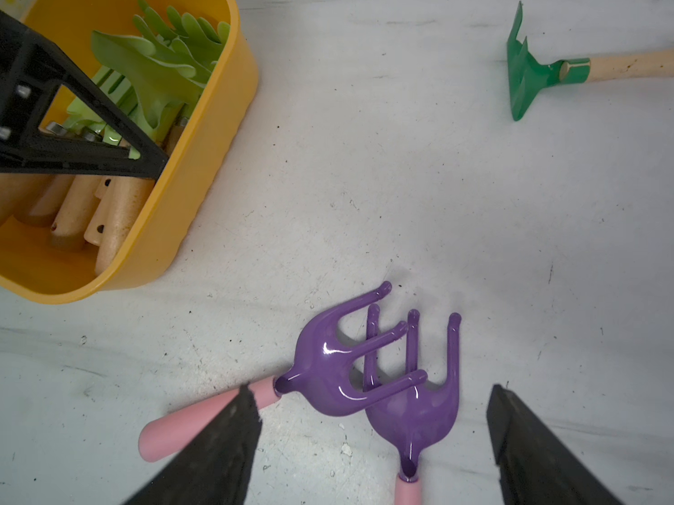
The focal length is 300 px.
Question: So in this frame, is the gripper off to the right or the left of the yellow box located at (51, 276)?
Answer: Right

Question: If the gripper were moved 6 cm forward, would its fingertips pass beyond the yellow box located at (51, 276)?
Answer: Nope

